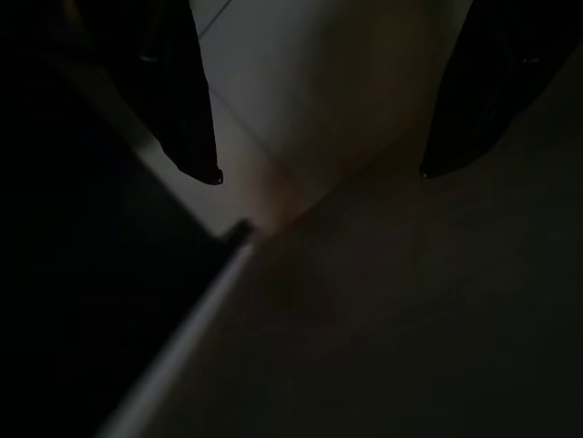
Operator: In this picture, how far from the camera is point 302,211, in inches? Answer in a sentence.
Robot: The estimated depth of point 302,211 from the camera is 32 inches.
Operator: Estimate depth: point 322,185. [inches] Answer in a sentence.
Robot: As far as I can tell, point 322,185 is 32 inches from the camera.
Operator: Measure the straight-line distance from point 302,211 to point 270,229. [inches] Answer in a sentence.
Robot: In the real scene, point 302,211 and point 270,229 are separated by 3 inches, point to point.
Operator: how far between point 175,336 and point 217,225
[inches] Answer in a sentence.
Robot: Point 217,225 lies at a distance from point 175,336 of about 14 inches.
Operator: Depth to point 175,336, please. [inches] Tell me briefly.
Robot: Along the camera's viewing axis, point 175,336 is 22 inches out.
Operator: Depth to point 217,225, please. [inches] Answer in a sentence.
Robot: From the viewpoint of this photo, point 217,225 is 34 inches away.
